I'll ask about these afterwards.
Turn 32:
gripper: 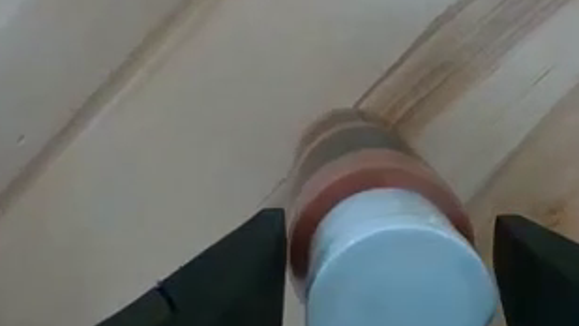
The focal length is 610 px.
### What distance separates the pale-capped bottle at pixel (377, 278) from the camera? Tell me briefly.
About 83 mm.

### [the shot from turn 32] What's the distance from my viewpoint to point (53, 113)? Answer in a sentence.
It's 178 mm away.

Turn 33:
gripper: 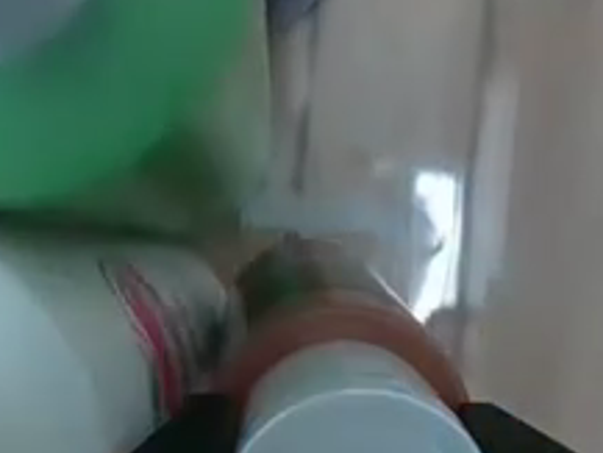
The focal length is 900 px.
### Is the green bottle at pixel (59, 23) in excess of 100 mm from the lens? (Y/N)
N

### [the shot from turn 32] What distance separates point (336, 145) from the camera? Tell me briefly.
Around 136 mm.

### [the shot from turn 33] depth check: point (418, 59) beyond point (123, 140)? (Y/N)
Y

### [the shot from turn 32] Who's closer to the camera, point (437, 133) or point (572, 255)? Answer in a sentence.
Point (572, 255) is nearer.

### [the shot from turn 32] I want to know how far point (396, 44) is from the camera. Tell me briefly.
Somewhere near 171 mm.

